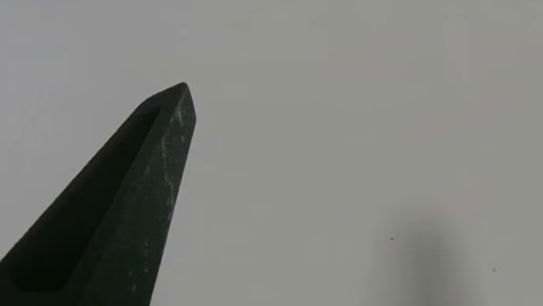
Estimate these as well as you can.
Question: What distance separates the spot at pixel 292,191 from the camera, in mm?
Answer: The z-distance from the camera to the spot at pixel 292,191 is 206 mm.

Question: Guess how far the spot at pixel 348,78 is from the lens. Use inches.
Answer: The spot at pixel 348,78 sits 9.3 in from the camera.

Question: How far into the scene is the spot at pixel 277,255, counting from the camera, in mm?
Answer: The spot at pixel 277,255 has a depth from the camera of 192 mm.

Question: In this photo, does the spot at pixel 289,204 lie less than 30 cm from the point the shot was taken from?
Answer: yes

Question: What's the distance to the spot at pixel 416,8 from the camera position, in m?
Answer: Seen from the camera, the spot at pixel 416,8 lies at a depth of 0.258 m.

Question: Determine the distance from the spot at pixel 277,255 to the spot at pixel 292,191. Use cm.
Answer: The estimated distance from the spot at pixel 292,191 to the spot at pixel 277,255 is 2.4 cm.

